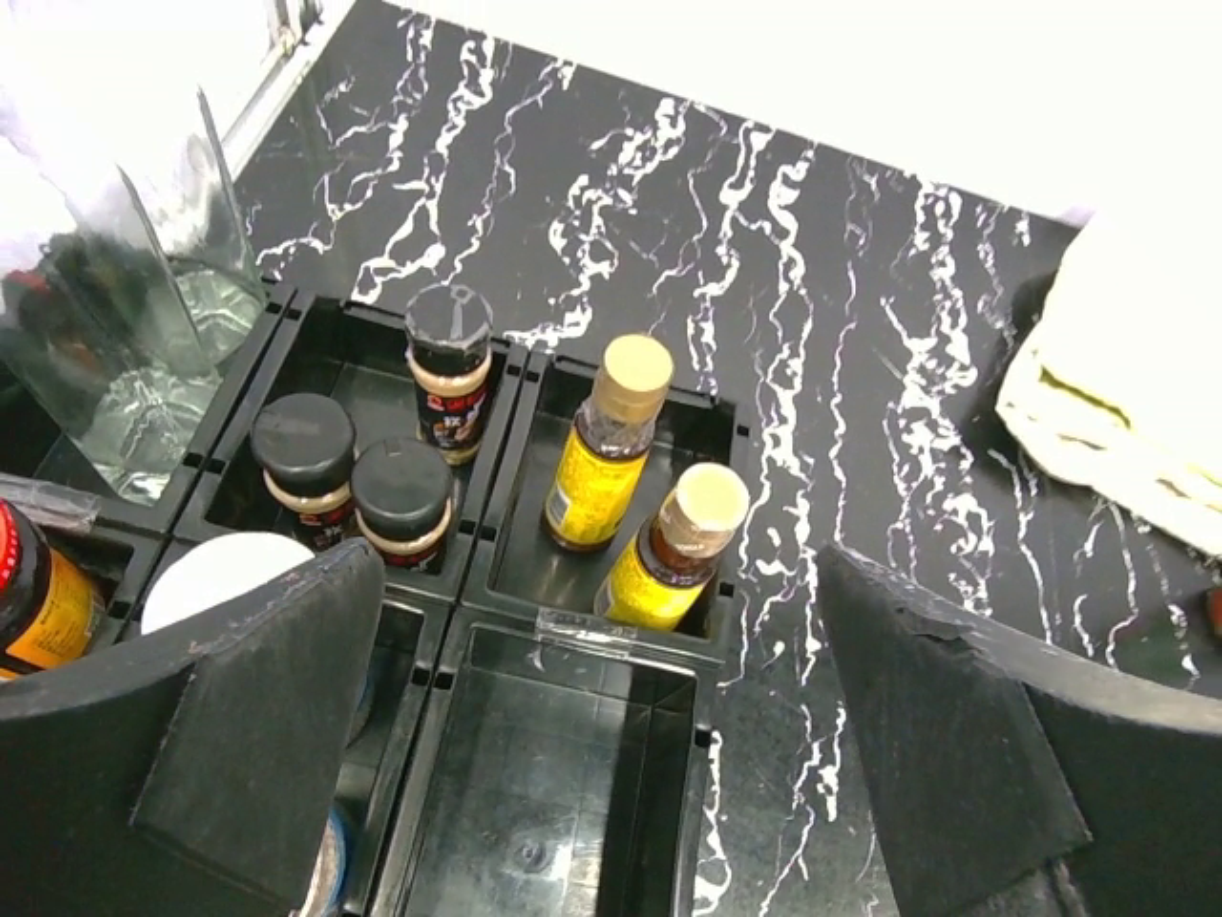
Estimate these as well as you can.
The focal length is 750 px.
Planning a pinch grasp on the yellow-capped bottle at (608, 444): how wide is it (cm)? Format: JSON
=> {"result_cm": 3.5}
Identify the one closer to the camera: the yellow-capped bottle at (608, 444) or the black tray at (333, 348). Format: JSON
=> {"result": "yellow-capped bottle"}
